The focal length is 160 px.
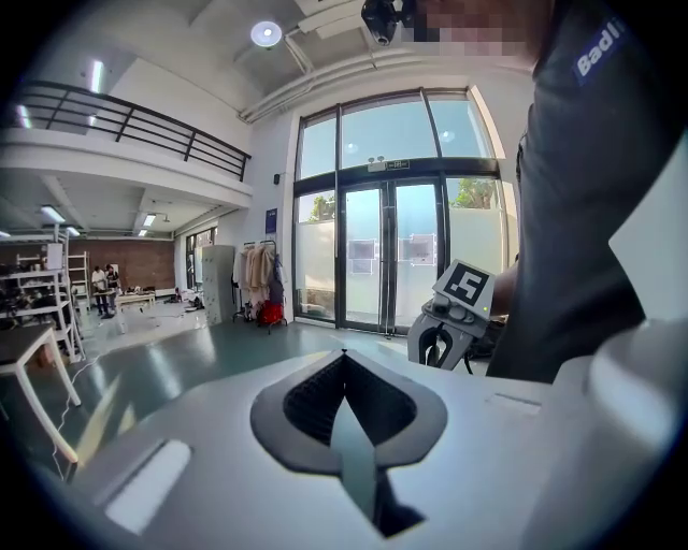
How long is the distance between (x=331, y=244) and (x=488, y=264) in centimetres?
240.9

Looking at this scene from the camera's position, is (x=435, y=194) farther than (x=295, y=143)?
No

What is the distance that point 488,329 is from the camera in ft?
4.776

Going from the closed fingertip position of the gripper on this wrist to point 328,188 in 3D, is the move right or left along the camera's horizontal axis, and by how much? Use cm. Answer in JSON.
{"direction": "left", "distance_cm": 27.9}

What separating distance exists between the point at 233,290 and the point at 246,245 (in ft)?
3.309

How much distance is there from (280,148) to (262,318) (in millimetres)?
3173

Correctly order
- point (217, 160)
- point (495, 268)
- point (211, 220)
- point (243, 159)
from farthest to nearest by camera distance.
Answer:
point (211, 220), point (243, 159), point (217, 160), point (495, 268)

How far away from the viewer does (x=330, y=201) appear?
2.645 meters

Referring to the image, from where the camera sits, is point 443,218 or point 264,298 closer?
point 443,218

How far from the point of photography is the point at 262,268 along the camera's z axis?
7.633ft

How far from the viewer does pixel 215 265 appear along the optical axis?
2.819 meters

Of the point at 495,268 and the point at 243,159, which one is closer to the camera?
the point at 495,268

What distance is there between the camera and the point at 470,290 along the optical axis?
0.207 m

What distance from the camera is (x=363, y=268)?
248.6cm

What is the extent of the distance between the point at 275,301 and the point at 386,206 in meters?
2.249

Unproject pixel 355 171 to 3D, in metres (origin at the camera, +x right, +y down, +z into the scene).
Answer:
(0.179, -1.616, 2.373)

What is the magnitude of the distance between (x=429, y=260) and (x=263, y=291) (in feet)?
8.586

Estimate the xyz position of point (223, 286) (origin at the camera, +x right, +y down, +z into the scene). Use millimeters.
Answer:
(-2497, 309, 2894)

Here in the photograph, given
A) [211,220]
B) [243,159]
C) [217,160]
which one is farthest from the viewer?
[211,220]

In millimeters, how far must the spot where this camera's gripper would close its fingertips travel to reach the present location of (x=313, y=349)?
2140

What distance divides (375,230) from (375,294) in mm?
981

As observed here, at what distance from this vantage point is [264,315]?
2.447 metres

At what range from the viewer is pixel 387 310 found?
238.0 cm

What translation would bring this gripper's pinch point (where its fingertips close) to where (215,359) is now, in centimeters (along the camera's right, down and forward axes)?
(-154.8, 100.4, 139.3)

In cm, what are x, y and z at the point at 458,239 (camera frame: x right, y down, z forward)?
(159.3, -45.2, 197.2)

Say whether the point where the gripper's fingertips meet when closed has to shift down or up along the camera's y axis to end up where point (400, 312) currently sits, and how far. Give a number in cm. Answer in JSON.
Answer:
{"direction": "down", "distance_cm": 55.8}

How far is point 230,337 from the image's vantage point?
6.854 feet
